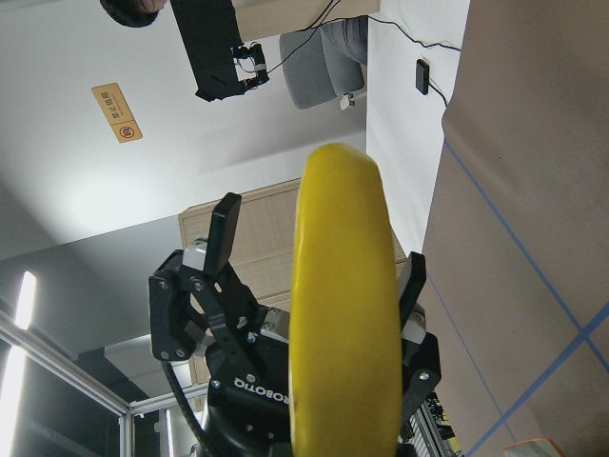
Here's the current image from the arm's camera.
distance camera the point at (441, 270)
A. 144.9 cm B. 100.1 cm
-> B
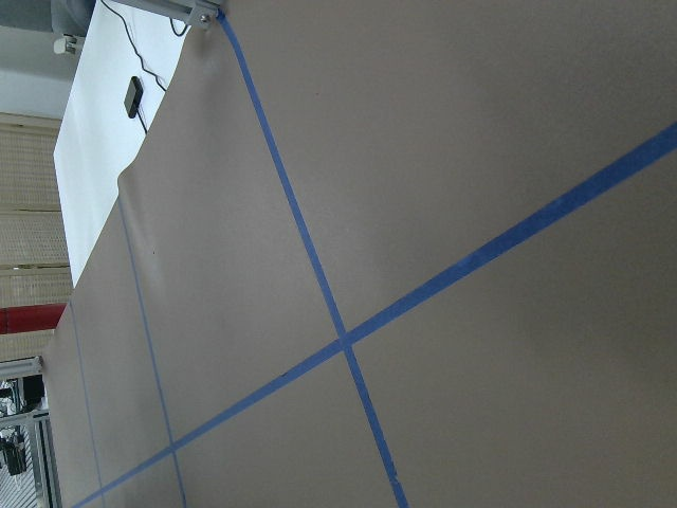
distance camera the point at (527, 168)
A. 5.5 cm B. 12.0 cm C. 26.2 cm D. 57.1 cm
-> C
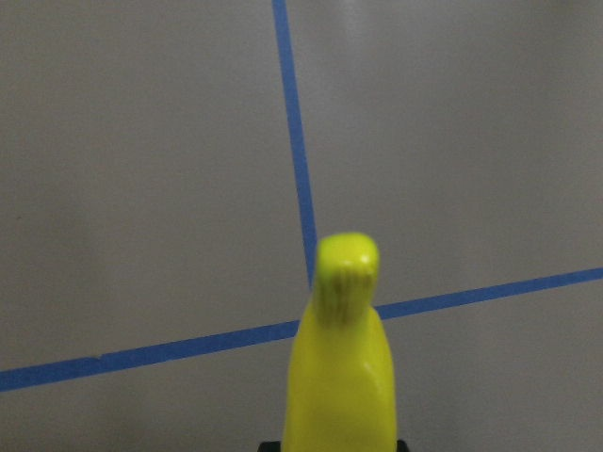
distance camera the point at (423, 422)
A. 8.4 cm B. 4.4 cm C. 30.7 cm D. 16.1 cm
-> C
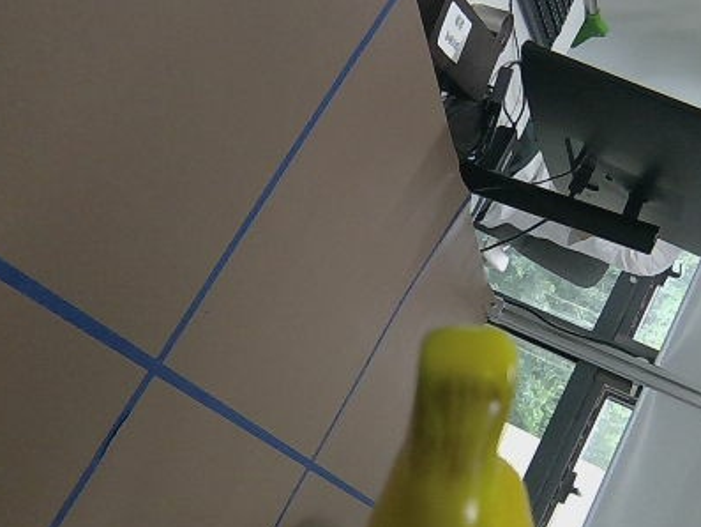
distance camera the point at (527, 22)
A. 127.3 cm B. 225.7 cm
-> A
